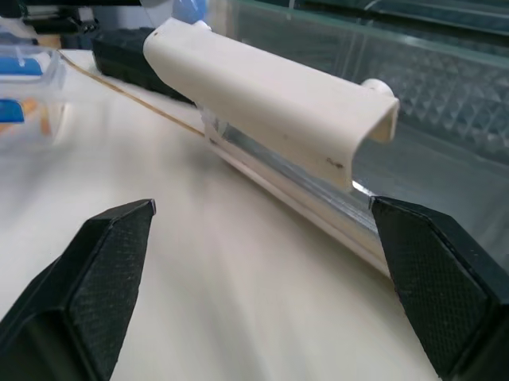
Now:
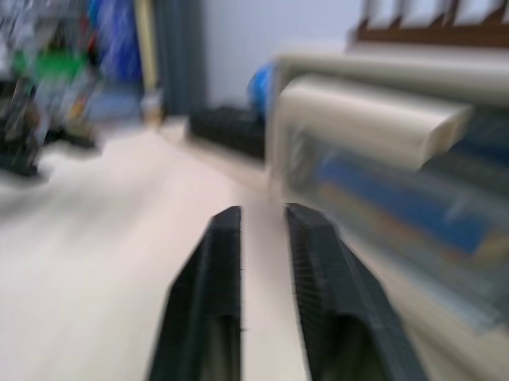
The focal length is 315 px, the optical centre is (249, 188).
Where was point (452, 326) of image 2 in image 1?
hidden
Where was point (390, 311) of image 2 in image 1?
on the gripper
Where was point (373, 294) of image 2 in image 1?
on the gripper
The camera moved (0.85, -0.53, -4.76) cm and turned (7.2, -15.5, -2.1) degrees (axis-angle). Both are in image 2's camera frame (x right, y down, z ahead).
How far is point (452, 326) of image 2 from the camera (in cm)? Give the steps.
Same point in image 1: hidden, so can't triangulate
Depth ≈ 19.7 cm
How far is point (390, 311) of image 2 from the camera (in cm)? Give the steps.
Same point in image 1: it moves with the camera, so can't triangulate
Depth ≈ 6.2 cm
